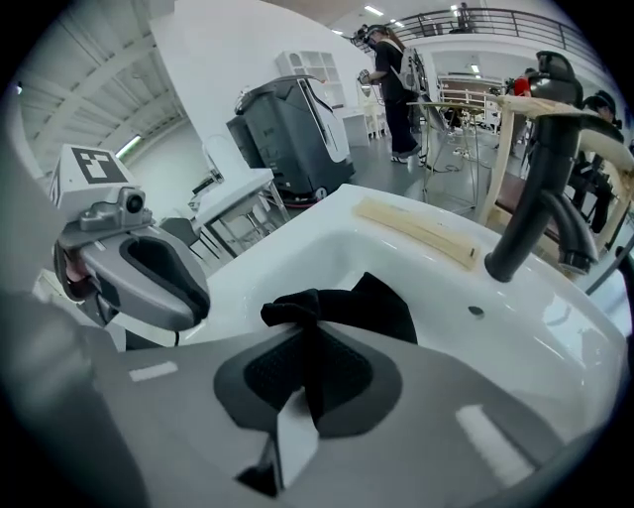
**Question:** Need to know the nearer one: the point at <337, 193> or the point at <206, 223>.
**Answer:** the point at <337, 193>

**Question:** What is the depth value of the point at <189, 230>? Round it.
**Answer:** 148 cm

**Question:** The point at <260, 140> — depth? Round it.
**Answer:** 111 cm

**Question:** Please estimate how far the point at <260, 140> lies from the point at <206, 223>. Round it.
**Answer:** 93 cm

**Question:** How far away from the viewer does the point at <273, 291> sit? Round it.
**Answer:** 25 cm

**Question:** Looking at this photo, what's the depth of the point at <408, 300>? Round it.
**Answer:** 22 cm

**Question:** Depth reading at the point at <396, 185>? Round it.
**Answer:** 124 cm

